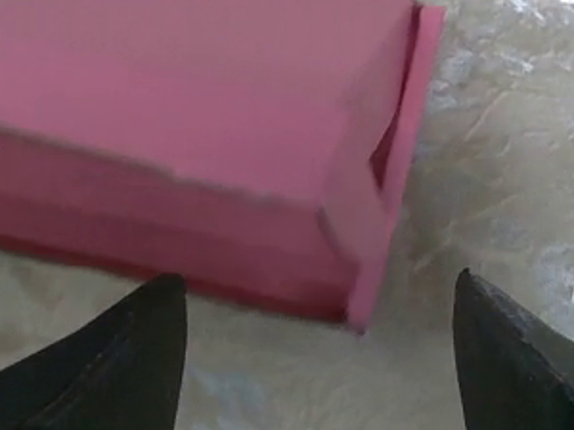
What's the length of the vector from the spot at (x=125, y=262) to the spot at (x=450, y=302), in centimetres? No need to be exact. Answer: About 9 centimetres apart.
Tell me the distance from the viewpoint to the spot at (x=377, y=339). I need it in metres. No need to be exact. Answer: Estimated at 0.22 metres.
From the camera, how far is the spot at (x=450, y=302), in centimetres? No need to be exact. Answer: 21 centimetres.
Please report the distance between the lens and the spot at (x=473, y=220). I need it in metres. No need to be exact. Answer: The spot at (x=473, y=220) sits about 0.21 metres away.
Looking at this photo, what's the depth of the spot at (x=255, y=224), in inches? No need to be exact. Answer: Roughly 9 inches from the viewpoint.
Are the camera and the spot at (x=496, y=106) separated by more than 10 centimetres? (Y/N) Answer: Y
